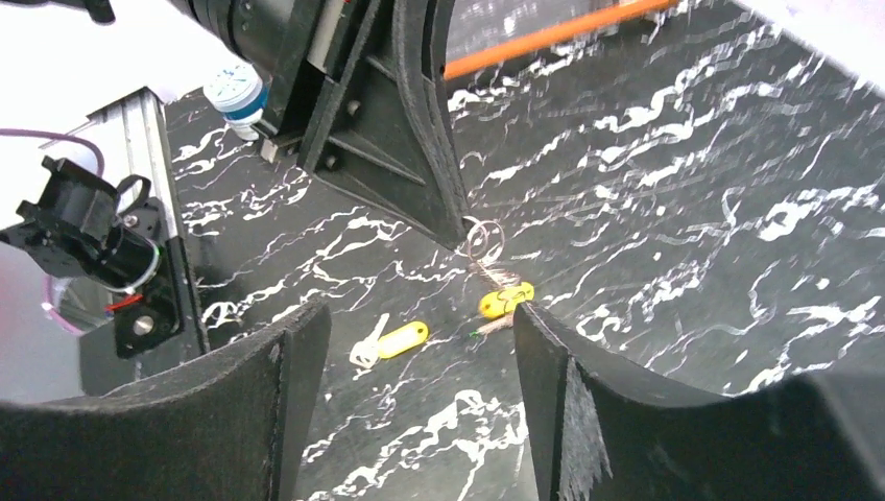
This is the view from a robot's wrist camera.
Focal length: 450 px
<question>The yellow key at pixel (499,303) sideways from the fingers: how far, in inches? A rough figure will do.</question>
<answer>2 inches to the right</answer>
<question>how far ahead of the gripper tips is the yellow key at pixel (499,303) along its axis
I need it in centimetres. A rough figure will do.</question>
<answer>Approximately 14 centimetres</answer>
